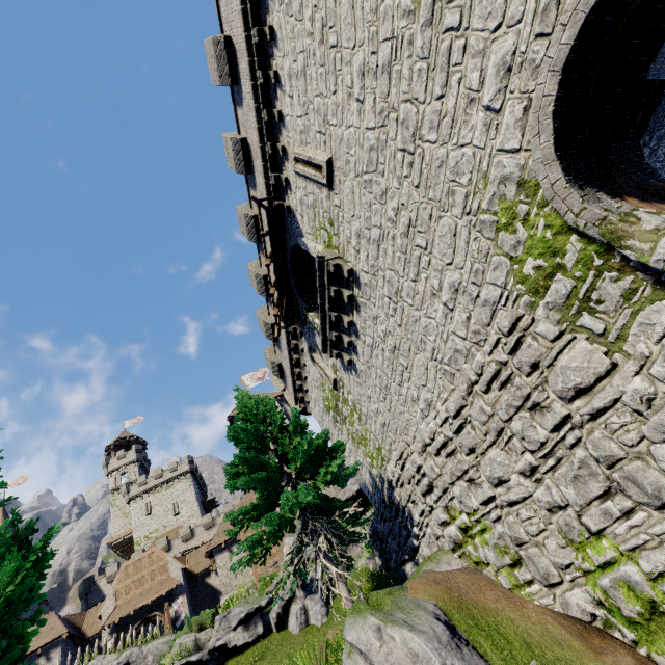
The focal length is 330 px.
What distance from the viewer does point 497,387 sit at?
624cm

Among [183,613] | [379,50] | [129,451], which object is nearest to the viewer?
[379,50]

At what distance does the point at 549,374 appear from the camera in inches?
207

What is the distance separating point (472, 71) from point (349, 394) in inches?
425

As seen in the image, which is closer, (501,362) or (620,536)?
(620,536)

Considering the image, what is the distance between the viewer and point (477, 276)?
6.17 metres

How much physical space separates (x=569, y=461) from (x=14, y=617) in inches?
257

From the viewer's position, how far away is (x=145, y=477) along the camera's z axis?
57.8 m

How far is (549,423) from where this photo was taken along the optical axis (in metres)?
5.36

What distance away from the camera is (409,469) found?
9.91 metres

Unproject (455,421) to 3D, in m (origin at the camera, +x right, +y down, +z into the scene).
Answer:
(2.75, 1.99, 7.43)

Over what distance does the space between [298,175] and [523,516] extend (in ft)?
36.2

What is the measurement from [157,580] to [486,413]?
36.0m

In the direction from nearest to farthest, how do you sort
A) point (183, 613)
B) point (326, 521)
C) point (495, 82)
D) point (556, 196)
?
point (556, 196)
point (495, 82)
point (326, 521)
point (183, 613)

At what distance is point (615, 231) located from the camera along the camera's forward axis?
4.02m

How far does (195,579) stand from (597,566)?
3736 centimetres

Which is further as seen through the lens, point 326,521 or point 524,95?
point 326,521

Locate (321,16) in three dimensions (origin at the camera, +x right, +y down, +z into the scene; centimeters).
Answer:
(-25, -722, 759)

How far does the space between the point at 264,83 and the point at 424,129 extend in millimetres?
7475

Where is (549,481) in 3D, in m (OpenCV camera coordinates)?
(3.61, 2.49, 5.55)

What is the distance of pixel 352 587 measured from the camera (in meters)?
18.4

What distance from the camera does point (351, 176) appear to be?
28.1 ft

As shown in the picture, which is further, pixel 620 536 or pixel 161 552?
pixel 161 552
